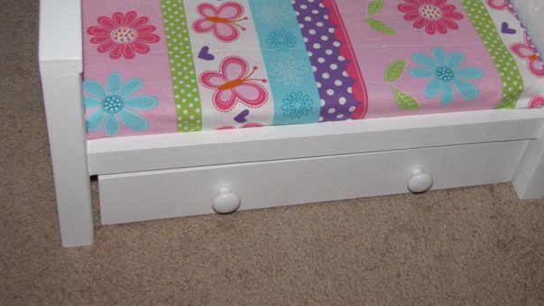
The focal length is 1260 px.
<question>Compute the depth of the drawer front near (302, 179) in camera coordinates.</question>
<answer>About 1.36 metres.</answer>
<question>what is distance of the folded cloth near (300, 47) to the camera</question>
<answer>The camera is 1.34 metres from the folded cloth near (300, 47).</answer>
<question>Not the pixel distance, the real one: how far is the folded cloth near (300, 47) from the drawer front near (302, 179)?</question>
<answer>About 0.14 metres.</answer>
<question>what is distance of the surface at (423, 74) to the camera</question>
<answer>Roughly 1.33 metres from the viewpoint.</answer>
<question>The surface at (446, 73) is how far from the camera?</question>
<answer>1.34 metres.</answer>
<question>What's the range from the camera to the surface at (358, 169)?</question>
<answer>Its depth is about 1.37 metres.</answer>
